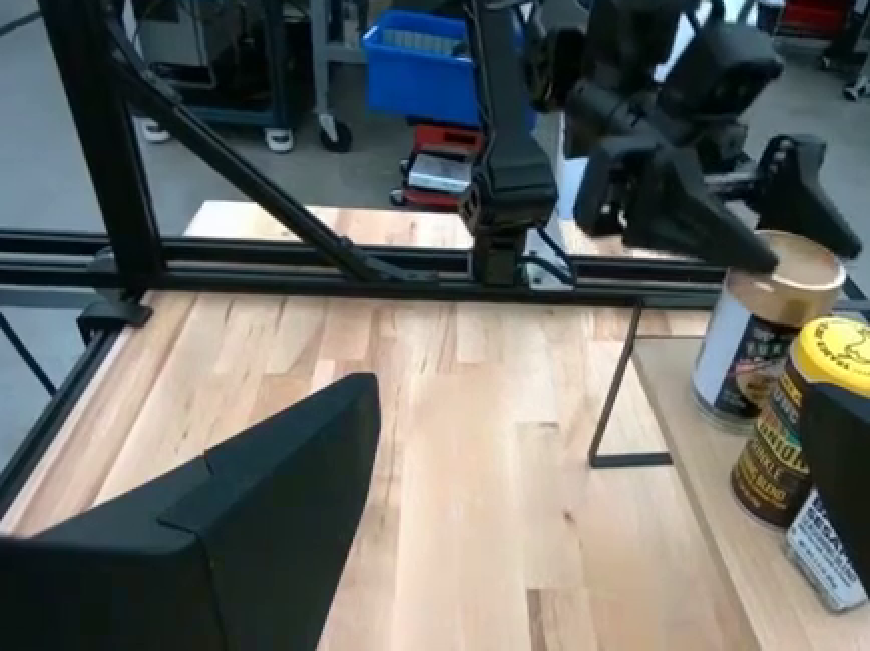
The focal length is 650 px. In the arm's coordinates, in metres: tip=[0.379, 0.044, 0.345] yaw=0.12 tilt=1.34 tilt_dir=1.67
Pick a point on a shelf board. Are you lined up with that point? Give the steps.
Shelf board: pixel (790, 597)
Going straight down, the gripper lands: below the picture
Gap right in the picture: about 0.134 m
Gap up in the picture: about 0.097 m
Picture right, in the arm's axes = (cos(yaw), sin(yaw)) = (cos(0.12), sin(0.12)) = (0.993, 0.120)
Picture up, in the arm's axes = (-sin(yaw), cos(yaw)) = (-0.120, 0.993)
Move = gap right * picture right + gap up * picture up = 0.134 * (0.993, 0.120) + 0.097 * (-0.120, 0.993) = (0.121, 0.112) m
Goal = tip + move = (0.379, 0.044) + (0.121, 0.112) = (0.500, 0.156) m
Distance to move = sqrt(0.121^2 + 0.112^2) = 0.165 m
Lined up (within 0.02 m)? 0.165 >= 0.02, so no
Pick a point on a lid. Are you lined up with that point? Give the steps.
Lid: pixel (846, 357)
Going straight down, the gripper lands: below the picture
Gap right in the picture: about 0.142 m
Gap up in the picture: about 0.147 m
Picture right, in the arm's axes = (cos(yaw), sin(yaw)) = (cos(0.12), sin(0.12)) = (0.993, 0.120)
Picture up, in the arm's axes = (-sin(yaw), cos(yaw)) = (-0.120, 0.993)
Move = gap right * picture right + gap up * picture up = 0.142 * (0.993, 0.120) + 0.147 * (-0.120, 0.993) = (0.123, 0.163) m
Goal = tip + move = (0.379, 0.044) + (0.123, 0.163) = (0.502, 0.207) m
Distance to move = sqrt(0.123^2 + 0.163^2) = 0.204 m
Lined up (within 0.02 m)? 0.204 >= 0.02, so no
